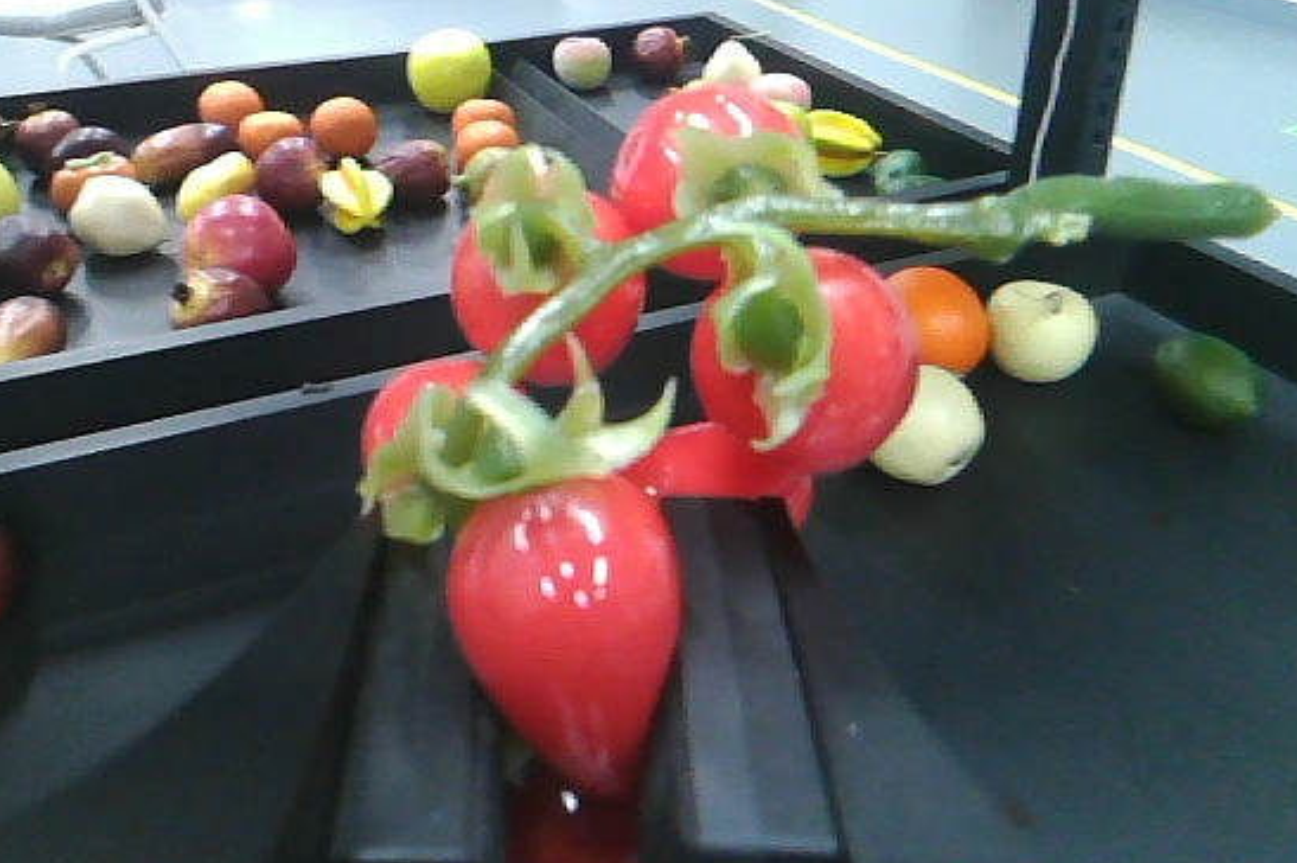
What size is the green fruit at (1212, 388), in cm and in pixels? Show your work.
True span ≈ 7.0 cm
Endpoints: (1199, 336), (1222, 428)
Span in the image = √((1222 - 1199)² + (428 - 336)²) = 95 px
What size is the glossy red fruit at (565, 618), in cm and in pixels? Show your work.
True span ≈ 2.3 cm
Endpoints: (565, 482), (565, 778)
Span in the image = 778 - 482 = 296 px
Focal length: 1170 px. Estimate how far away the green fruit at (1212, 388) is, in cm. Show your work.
Depth = focal length · true span / span in the image = 1170 · 7.0 / 95 = 86.2 cm
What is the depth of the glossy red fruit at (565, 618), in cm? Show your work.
Depth = focal length · true span / span in the image = 1170 · 2.3 / 296 = 9.1 cm
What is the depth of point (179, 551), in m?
0.79
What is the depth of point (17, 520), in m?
0.76
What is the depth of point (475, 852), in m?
0.08
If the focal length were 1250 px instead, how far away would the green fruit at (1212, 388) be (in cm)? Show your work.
Depth = focal length · true span / span in the image = 1250 · 7.0 / 95 = 92.1 cm
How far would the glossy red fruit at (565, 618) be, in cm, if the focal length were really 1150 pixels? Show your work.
Depth = focal length · true span / span in the image = 1150 · 2.3 / 296 = 8.9 cm
